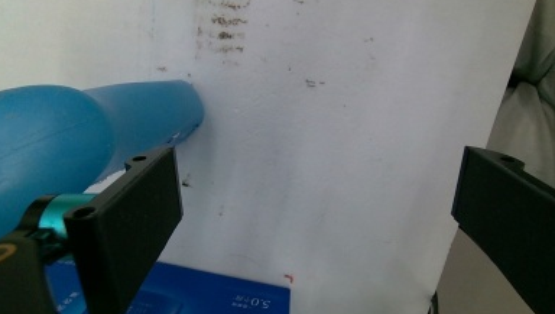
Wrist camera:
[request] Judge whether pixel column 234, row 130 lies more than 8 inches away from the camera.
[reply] yep
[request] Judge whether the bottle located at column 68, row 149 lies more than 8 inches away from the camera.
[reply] nope
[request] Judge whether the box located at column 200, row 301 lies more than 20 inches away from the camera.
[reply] nope
